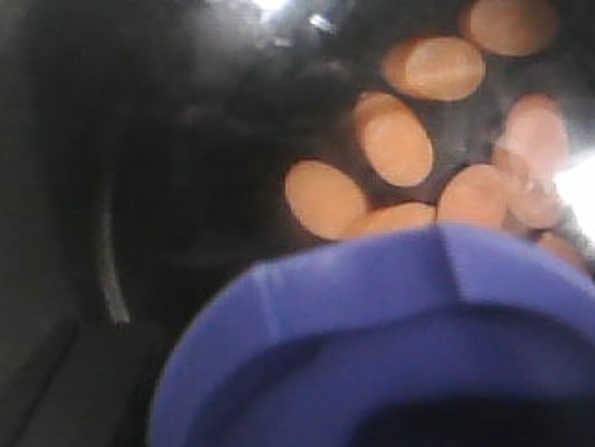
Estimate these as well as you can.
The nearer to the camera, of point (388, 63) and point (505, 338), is point (505, 338).
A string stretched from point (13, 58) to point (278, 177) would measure 86 mm.
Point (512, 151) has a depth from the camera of 236 mm.
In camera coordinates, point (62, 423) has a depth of 91 mm.
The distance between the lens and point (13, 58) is 179 mm.
